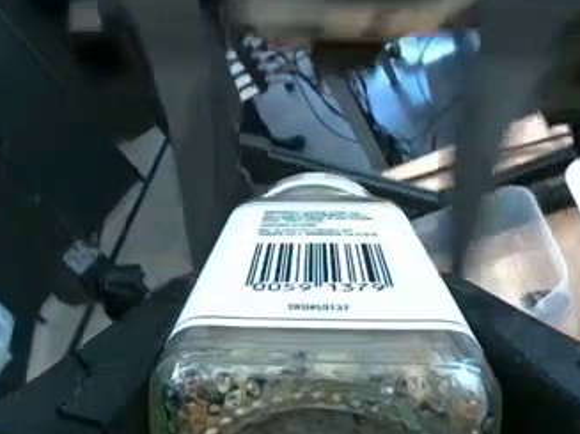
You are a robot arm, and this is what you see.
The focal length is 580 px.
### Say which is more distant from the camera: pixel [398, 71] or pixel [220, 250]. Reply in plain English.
Of pixel [398, 71] and pixel [220, 250], the more distant from the viewpoint is pixel [398, 71].

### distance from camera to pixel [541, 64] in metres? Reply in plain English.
Looking through the camera, pixel [541, 64] is about 0.13m away.

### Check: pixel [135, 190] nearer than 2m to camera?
no

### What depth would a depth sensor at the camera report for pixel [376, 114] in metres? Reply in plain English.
Relative to the camera, pixel [376, 114] sits at a depth of 2.52m.

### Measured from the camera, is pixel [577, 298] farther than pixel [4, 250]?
no

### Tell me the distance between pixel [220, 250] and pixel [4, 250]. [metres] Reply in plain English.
From pixel [220, 250] to pixel [4, 250] it is 3.04m.

